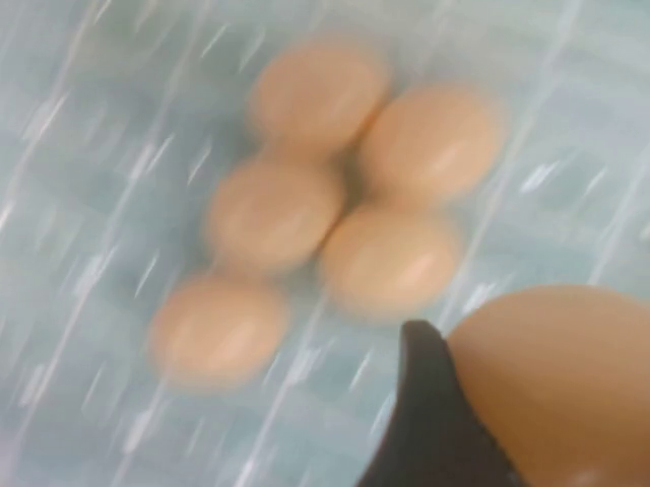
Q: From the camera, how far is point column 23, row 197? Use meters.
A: Depth: 0.275 meters.
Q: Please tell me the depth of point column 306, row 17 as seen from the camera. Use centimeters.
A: Around 26.5 centimeters.
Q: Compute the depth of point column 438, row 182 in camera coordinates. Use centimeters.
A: I'd say 23.1 centimeters.
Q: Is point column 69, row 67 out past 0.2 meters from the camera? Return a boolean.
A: True
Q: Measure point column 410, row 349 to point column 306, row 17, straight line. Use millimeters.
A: Looks like 203 millimeters.
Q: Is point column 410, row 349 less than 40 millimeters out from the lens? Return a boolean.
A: False
